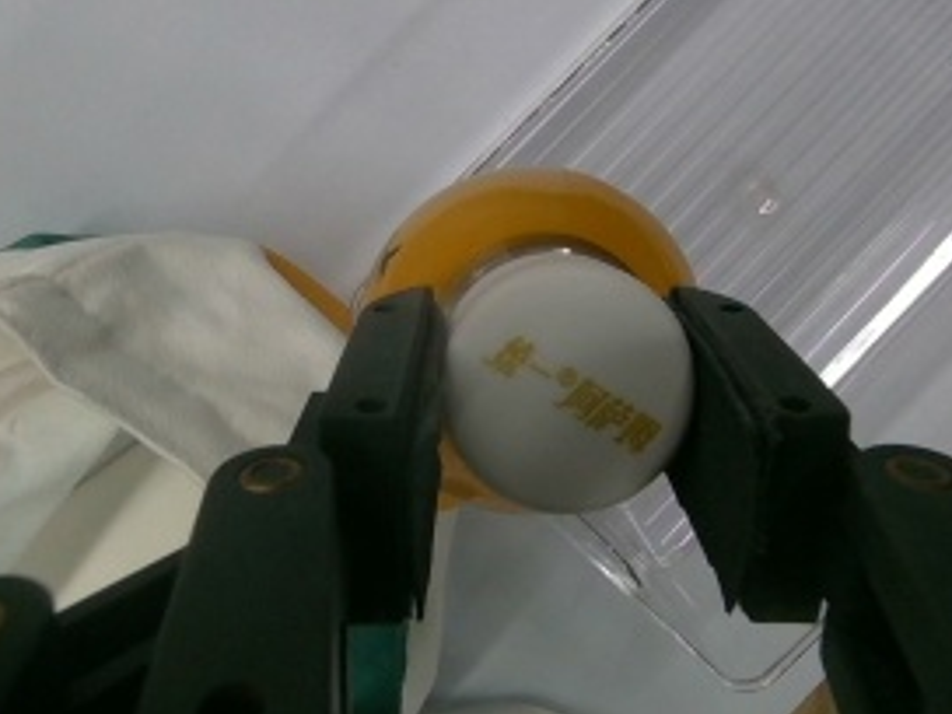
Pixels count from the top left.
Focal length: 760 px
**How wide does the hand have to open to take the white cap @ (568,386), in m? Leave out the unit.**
0.029

